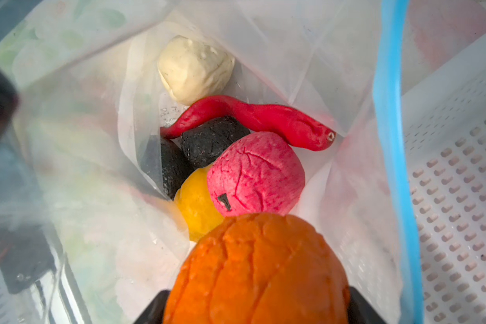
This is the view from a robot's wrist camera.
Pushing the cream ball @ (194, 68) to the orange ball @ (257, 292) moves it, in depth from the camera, closer
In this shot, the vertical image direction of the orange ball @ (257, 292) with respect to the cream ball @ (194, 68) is down.
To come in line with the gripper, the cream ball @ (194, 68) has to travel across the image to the right.
